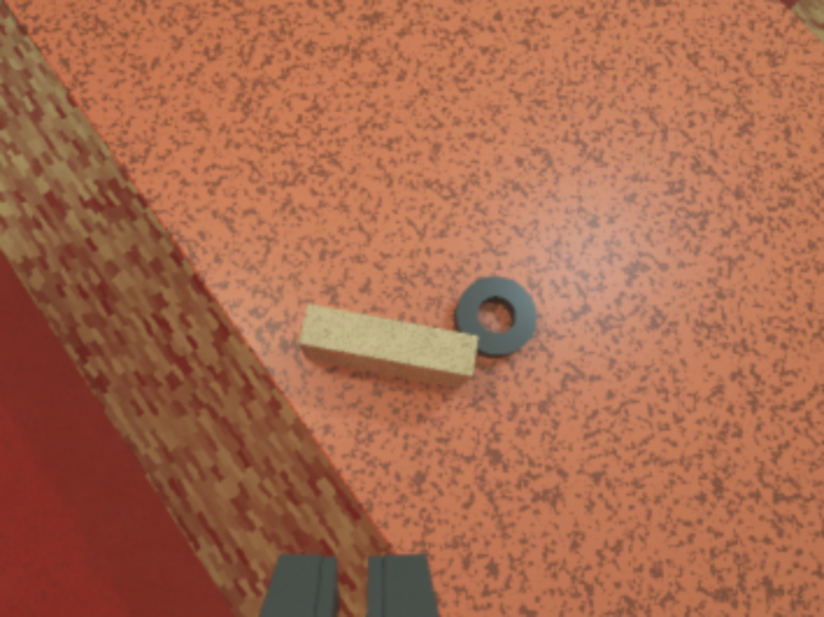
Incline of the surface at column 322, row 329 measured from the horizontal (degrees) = 0
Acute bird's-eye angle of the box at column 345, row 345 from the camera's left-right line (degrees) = 10
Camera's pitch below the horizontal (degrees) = 74
